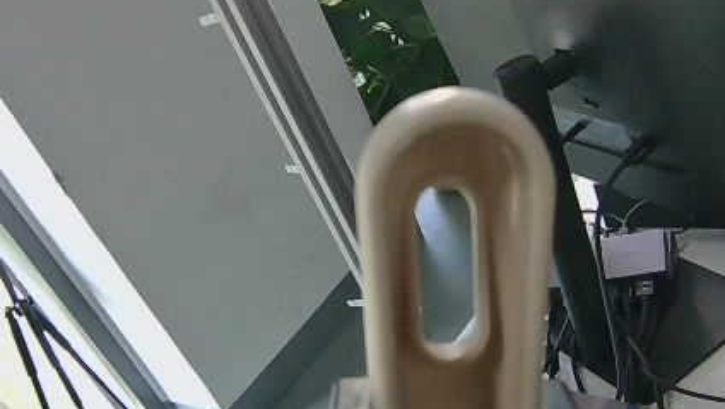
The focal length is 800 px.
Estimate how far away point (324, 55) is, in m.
2.157
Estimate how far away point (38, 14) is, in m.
1.571
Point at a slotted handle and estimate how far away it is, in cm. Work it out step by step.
Pixel: (457, 403)
Opposite edges: (368, 361), (541, 361)
Size in pixels = 541 - 368 = 173 px
Real size ~ 2.9 cm
Distance = focal length * real size / size in pixels = 800 * 2.9 / 173 = 13.4 cm
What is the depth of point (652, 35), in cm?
59.6
